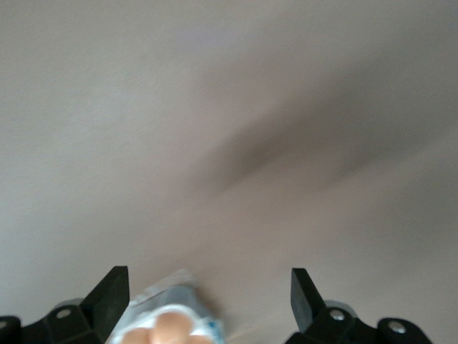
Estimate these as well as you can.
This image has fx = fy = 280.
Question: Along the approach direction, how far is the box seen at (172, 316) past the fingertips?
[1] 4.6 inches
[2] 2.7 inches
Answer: [1]

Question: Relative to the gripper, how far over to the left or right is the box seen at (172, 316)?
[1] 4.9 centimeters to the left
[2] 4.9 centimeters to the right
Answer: [1]

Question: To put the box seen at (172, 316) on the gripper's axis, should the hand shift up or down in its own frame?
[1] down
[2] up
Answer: [1]

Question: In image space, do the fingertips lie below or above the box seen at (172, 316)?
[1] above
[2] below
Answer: [1]

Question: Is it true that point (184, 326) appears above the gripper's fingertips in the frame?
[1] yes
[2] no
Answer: [2]

